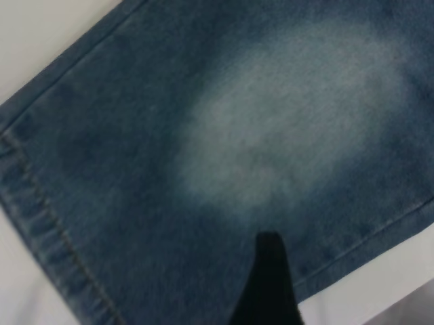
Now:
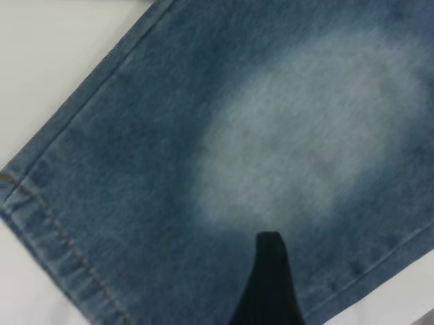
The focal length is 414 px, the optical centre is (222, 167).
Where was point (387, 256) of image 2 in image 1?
[358, 243]
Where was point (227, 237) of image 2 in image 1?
[206, 210]
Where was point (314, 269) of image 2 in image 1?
[288, 250]
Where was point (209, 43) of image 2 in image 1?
[207, 15]
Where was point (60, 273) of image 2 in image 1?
[32, 233]
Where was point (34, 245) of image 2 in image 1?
[7, 200]
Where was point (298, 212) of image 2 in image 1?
[278, 192]
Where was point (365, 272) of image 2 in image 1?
[336, 258]
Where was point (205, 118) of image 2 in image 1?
[196, 89]
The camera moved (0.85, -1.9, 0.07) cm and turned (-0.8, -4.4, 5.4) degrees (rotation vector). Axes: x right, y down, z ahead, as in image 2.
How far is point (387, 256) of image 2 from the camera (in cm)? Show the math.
In image 1: (358, 243)
Lens distortion: small
Corrected for the turn = (358, 243) rotated by (0.8, 4.4, -5.4) degrees = (400, 224)
Shift in y = 224 - 256 = -32 px
Pixels from centre = 224 - 167 = 57 px
Depth = (focal length * move down - pixels from centre * move ahead) / shift = (414 * (-1.9) - 57 * 0.07) / (-32) = (-786.6 - 3.99) / (-32) = -790.59 / (-32) = 24.7 cm
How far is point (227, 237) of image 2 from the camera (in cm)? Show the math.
In image 1: (206, 210)
Lens distortion: small
Corrected for the turn = (206, 210) rotated by (0.8, 4.4, -5.4) degrees = (242, 204)
Shift in y = 204 - 237 = -33 px
Pixels from centre = 204 - 167 = 37 px
Depth = (focal length * move down - pixels from centre * move ahead) / shift = (414 * (-1.9) - 37 * 0.07) / (-33) = (-786.6 - 2.59) / (-33) = -789.19 / (-33) = 23.9 cm
